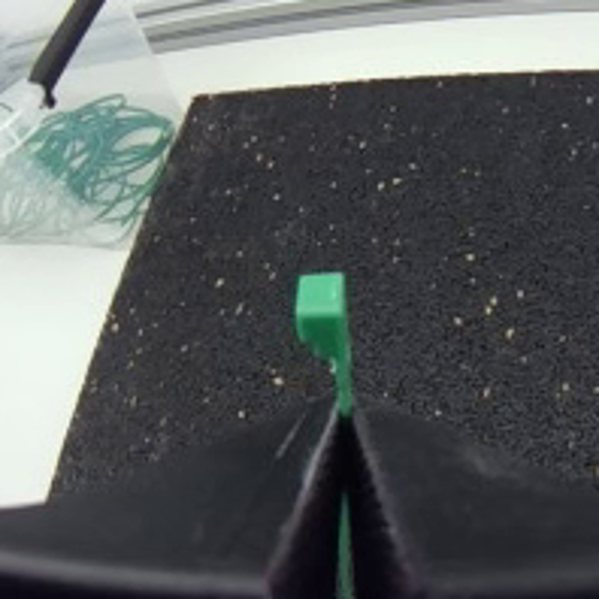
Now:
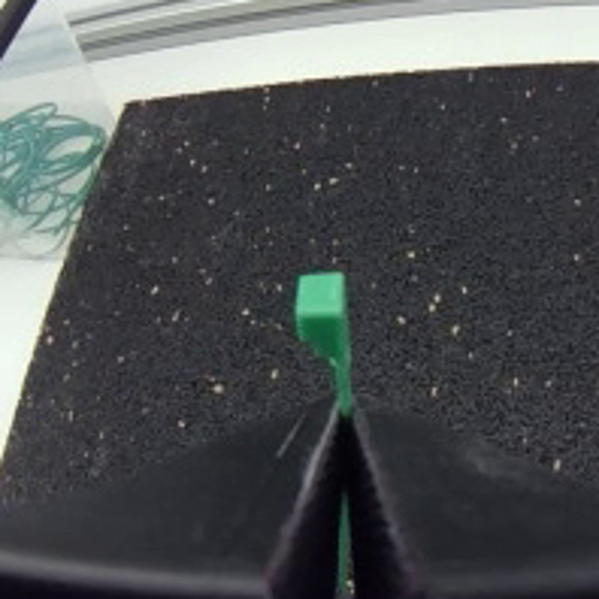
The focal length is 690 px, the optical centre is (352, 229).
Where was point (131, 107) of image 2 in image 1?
[199, 101]
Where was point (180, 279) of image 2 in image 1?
[244, 273]
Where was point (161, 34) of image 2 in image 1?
[229, 28]
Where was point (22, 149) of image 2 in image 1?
[91, 139]
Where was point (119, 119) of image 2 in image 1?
[187, 112]
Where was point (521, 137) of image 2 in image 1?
[581, 144]
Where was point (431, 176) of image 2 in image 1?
[492, 180]
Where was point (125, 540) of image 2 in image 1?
on the gripper
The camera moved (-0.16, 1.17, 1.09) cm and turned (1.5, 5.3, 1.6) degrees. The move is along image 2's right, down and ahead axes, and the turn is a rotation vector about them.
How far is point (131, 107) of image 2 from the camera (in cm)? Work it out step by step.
Match in image 1: (199, 101)
Lens distortion: too large to triangulate
Estimated depth ≈ 56.8 cm
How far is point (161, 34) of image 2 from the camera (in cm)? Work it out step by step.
Match in image 1: (229, 28)
Lens distortion: too large to triangulate
Estimated depth ≈ 61.8 cm
